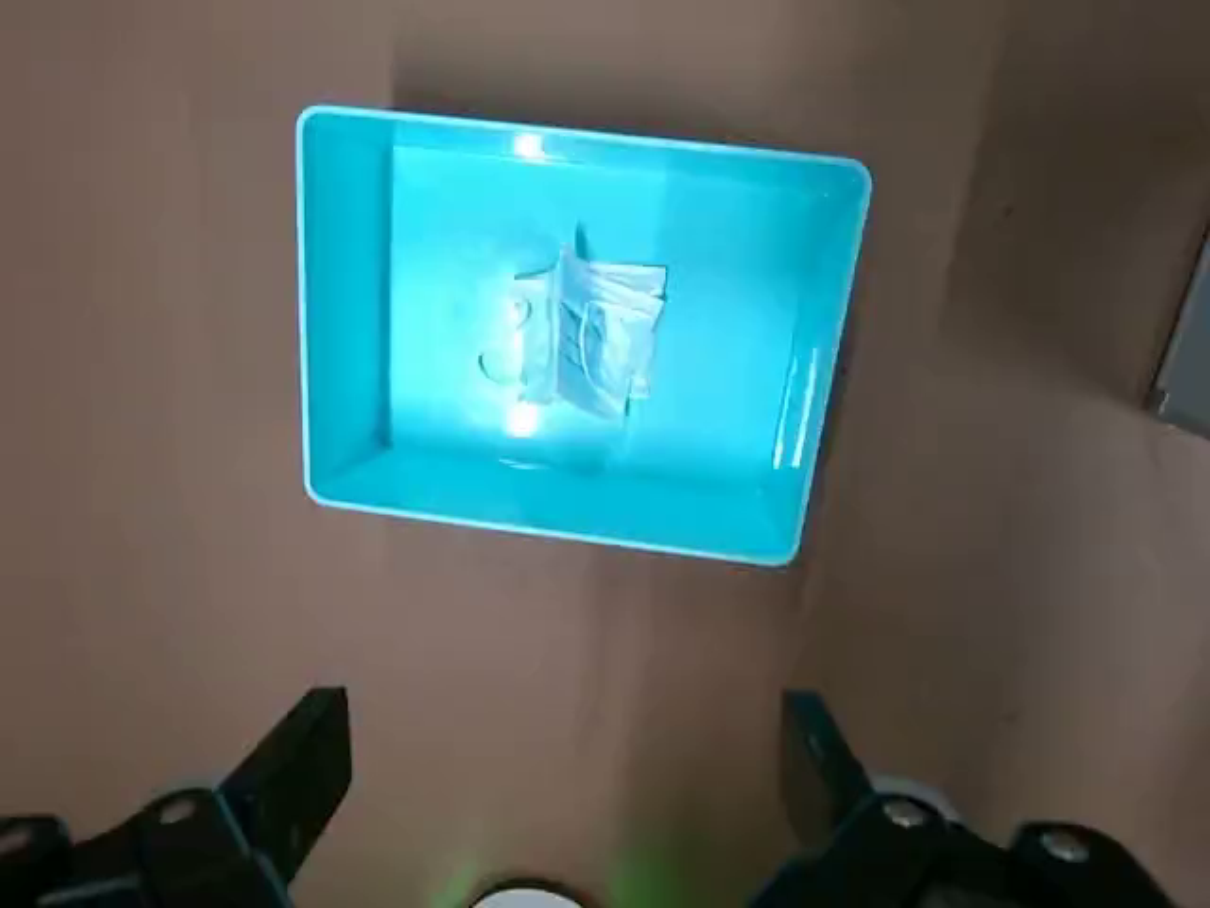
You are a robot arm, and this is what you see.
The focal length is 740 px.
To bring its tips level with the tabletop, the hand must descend 38.9 cm.
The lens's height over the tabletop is 52.0 cm.
